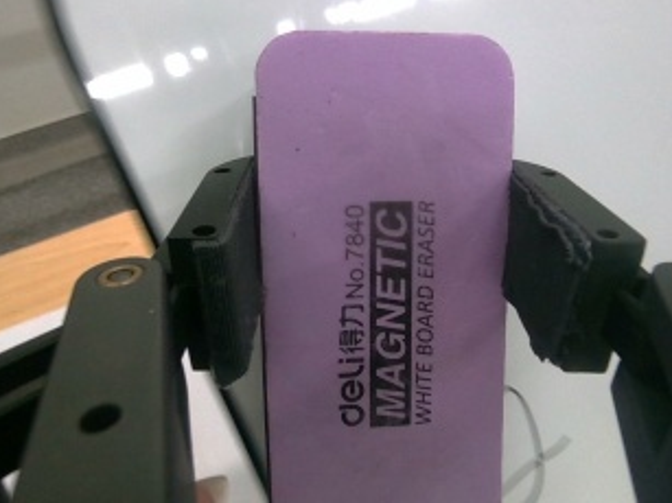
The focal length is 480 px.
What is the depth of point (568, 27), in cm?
13.1
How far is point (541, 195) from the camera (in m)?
0.09
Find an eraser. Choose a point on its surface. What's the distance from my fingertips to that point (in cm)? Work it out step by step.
Where the fingertips would meet: pixel (371, 220), depth ≈ 10.8 cm
Eraser: pixel (386, 106), depth ≈ 9.3 cm
Ahead = object depth - fingertip depth = 9.3 - 10.8 = -1.5 cm
Right of the fingertips ≈ 0.2 cm
Down from the fingertips ≈ -2.2 cm
Straight-line distance = √(ahead² + right² + down²) = √((-1.5)² + 0.2² + (-2.2)²) = 2.7 cm
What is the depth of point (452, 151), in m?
0.10
